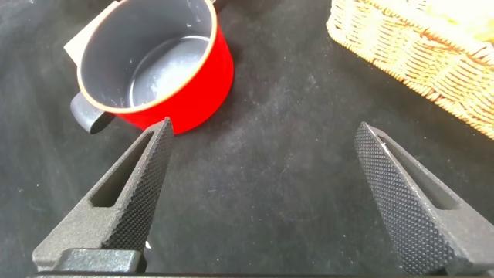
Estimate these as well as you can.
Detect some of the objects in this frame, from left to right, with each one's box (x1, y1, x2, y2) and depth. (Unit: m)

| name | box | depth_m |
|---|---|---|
| red pot | [71, 0, 234, 134] | 0.316 |
| wicker basket | [327, 0, 494, 139] | 0.176 |

